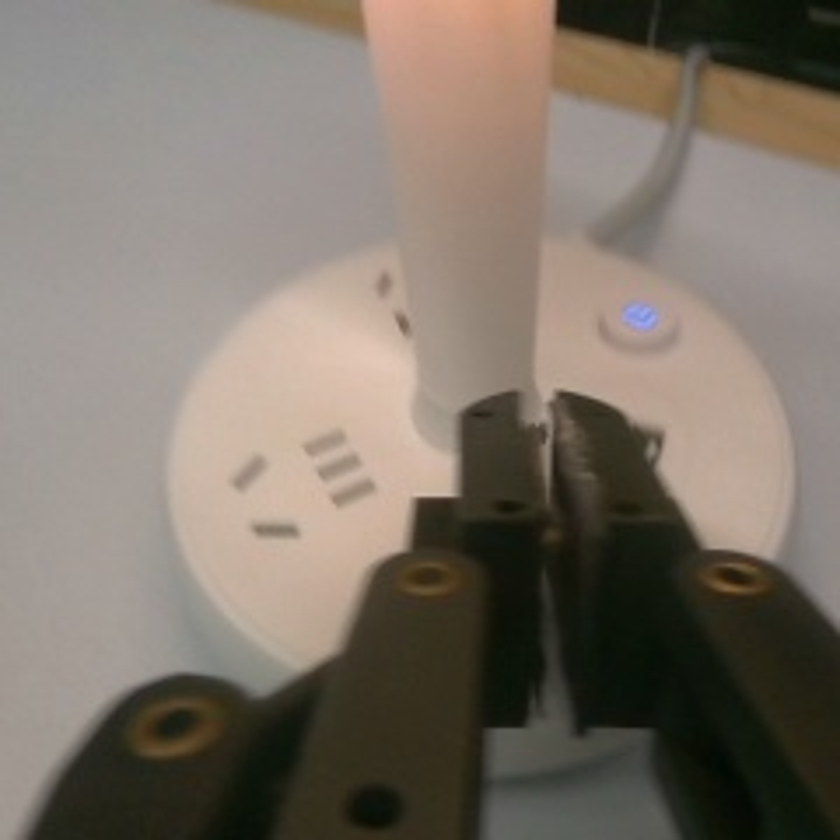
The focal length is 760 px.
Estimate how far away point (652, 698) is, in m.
0.08
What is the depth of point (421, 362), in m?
0.12
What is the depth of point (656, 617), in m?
0.07
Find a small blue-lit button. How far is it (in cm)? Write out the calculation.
Pixel: (638, 323)
Opposite edges: (600, 325), (677, 325)
Apparent size = 677 − 600 = 77 px
Physical size ≈ 1.6 cm
Distance from the camera = focal length × physical size / apparent size = 760 × 1.6 / 77 = 15.8 cm
